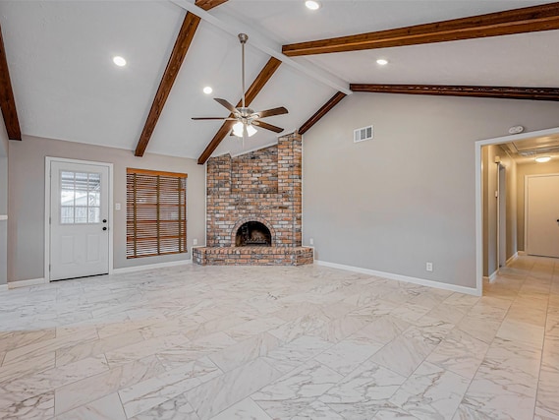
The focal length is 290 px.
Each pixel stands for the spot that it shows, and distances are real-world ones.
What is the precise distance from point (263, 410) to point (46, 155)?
5116mm

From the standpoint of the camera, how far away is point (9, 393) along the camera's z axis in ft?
6.22

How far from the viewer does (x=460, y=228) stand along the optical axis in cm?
402

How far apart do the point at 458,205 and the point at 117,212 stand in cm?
567

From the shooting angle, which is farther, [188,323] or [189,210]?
[189,210]

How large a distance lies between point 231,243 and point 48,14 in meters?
4.65

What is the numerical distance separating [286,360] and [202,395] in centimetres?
68

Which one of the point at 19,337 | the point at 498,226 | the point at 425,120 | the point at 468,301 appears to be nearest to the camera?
the point at 19,337

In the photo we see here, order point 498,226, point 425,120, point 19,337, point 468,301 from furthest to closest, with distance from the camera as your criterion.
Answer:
point 498,226 > point 425,120 > point 468,301 > point 19,337

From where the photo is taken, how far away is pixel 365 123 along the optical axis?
5132 millimetres

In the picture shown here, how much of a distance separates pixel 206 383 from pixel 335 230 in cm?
411

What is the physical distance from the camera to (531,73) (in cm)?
297

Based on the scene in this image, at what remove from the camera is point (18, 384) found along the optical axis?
6.57 feet

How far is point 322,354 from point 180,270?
388cm

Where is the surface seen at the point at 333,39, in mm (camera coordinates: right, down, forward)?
(656, -2061, 3510)

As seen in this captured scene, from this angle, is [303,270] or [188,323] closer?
[188,323]

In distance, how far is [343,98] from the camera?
5.52 metres

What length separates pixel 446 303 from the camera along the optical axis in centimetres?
357

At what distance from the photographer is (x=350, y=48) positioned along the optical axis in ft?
11.4

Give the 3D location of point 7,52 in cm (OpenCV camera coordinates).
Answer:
(-315, -182, 338)

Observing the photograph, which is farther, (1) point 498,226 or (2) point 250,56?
(1) point 498,226

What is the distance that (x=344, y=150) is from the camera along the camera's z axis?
551cm

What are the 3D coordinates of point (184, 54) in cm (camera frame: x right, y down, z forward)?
(-123, -201, 376)
